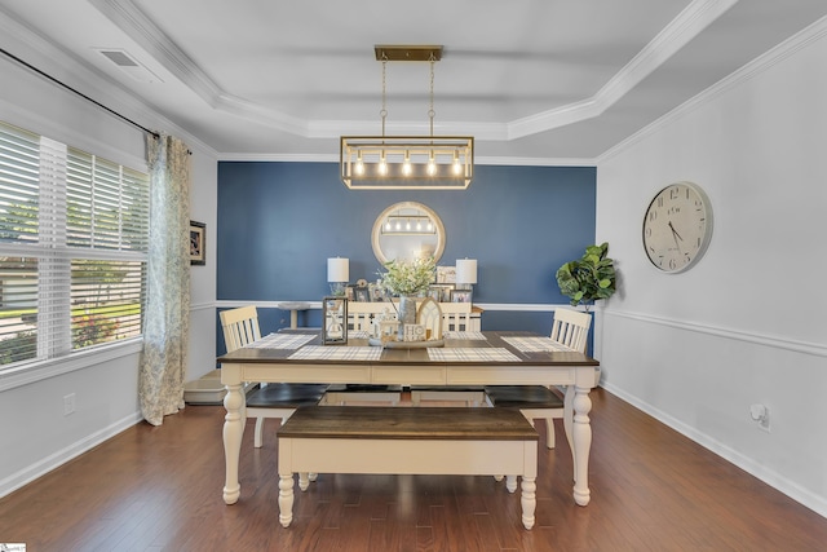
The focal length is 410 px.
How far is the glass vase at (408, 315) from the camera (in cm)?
261.3
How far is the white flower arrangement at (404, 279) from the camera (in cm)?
259.2
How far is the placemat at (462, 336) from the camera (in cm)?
301.6
